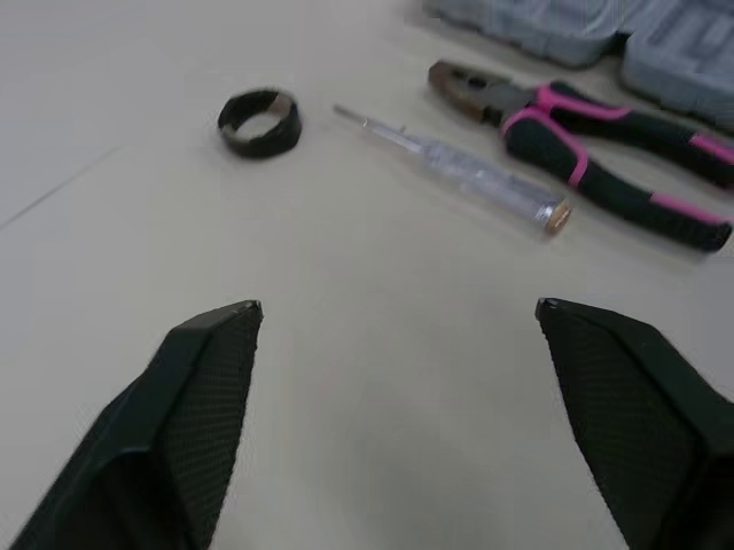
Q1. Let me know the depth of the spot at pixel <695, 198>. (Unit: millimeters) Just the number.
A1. 180

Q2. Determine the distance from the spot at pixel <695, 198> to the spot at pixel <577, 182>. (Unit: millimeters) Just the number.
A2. 45

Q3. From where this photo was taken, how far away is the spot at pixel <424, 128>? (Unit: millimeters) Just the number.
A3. 220

